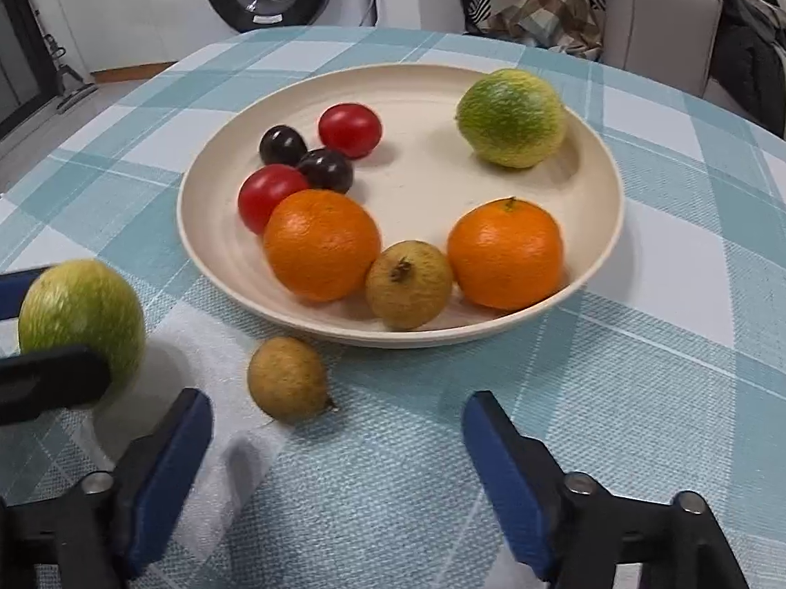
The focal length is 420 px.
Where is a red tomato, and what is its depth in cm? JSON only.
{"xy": [272, 183], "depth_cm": 16.1}
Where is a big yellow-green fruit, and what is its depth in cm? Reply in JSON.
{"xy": [509, 115], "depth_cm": 16.2}
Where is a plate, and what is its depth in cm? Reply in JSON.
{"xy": [421, 177], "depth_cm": 19.5}
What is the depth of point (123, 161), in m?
0.267
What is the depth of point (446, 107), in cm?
22.8
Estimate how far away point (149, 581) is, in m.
0.099
